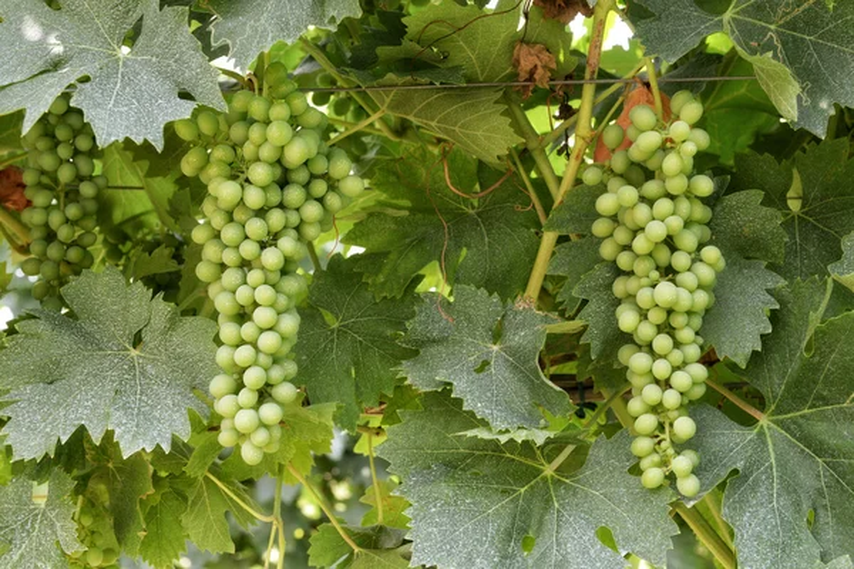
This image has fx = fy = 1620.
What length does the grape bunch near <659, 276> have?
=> about 24.1 centimetres
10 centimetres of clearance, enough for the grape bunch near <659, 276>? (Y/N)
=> Y
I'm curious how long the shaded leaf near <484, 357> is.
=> about 11.9 centimetres
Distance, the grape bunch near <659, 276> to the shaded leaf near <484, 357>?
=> about 12.9 centimetres
